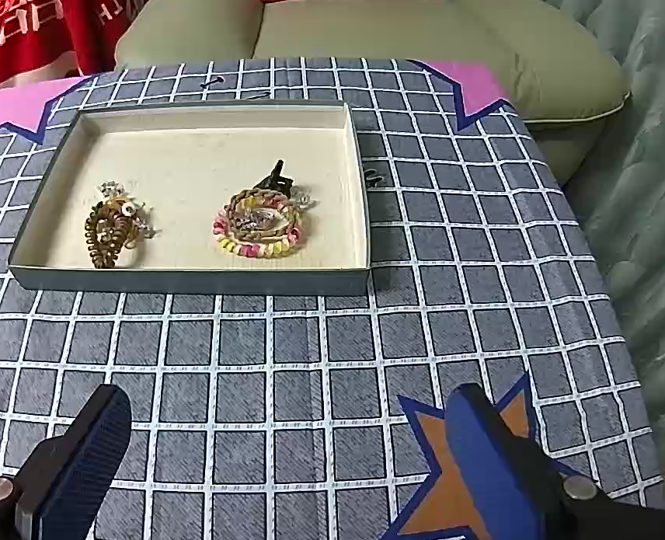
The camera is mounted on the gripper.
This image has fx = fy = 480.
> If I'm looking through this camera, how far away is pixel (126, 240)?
0.37m.
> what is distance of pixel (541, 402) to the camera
0.33m.
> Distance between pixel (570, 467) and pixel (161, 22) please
0.88m.
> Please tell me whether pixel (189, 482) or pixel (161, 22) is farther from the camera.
Pixel (161, 22).
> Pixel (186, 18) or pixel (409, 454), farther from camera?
Pixel (186, 18).
